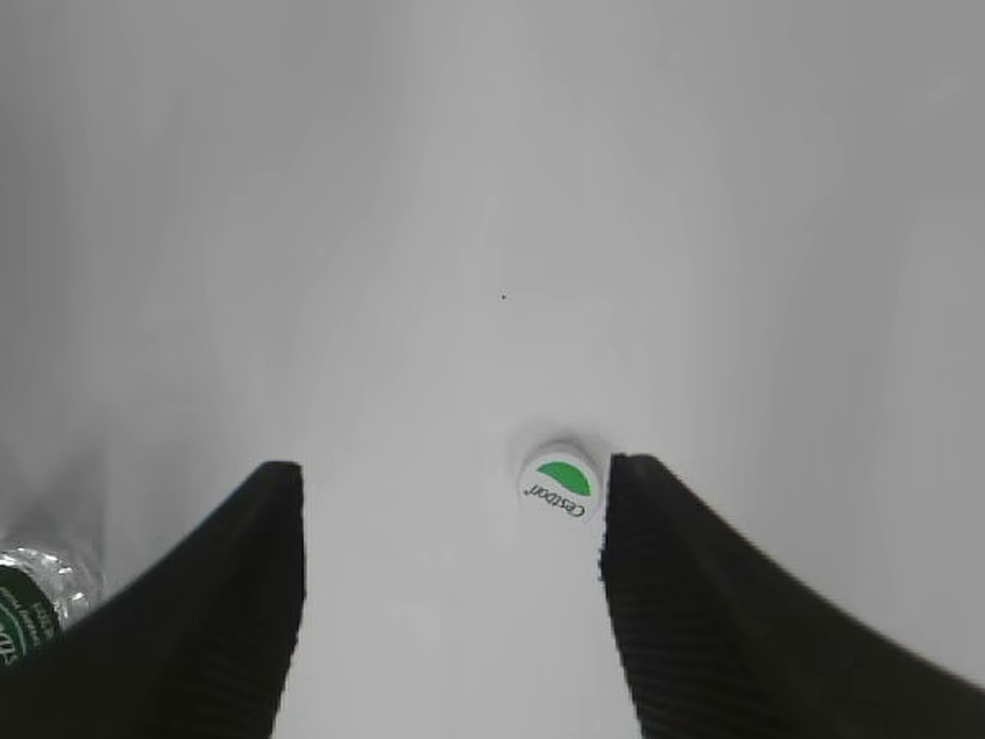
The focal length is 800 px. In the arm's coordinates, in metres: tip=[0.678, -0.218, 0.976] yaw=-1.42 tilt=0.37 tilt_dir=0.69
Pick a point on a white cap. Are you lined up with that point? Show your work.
White cap: pixel (560, 481)
Going straight down, the gripper lands at: (544, 360)
Offset right in the image ≈ 0.007 m
Offset up in the image ≈ -0.046 m
Image right, in the arm's axes = (cos(yaw), sin(yaw)) = (cos(-1.42), sin(-1.42)) = (0.150, -0.989)
Image up, in the arm's axes = (-sin(yaw), cos(yaw)) = (0.989, 0.150)
Move = offset right × image right + offset up × image up = 0.007 × (0.150, -0.989) + (-0.046) × (0.989, 0.150) = (-0.044, -0.014) m
New position = tip + move = (0.678, -0.218) + (-0.044, -0.014) = (0.634, -0.232) m
Distance to move = √((-0.044)² + (-0.014)²) = 0.046 m
Lined up (within 0.02 m)? 0.046 ≥ 0.02, so no
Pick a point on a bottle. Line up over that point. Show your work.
Bottle: pixel (23, 592)
Going straight down, the gripper lands at: (544, 360)
Offset right in the image ≈ -0.203 m
Offset up in the image ≈ -0.092 m
Image right, in the arm's axes = (cos(yaw), sin(yaw)) = (cos(-1.42), sin(-1.42)) = (0.150, -0.989)
Image up, in the arm's axes = (-sin(yaw), cos(yaw)) = (0.989, 0.150)
Move = offset right × image right + offset up × image up = -0.203 × (0.150, -0.989) + (-0.092) × (0.989, 0.150) = (-0.121, 0.187) m
New position = tip + move = (0.678, -0.218) + (-0.121, 0.187) = (0.557, -0.031) m
Distance to move = √((-0.121)² + 0.187²) = 0.223 m
Lined up to begin with (within 0.02 m)? 0.223 ≥ 0.02, so no
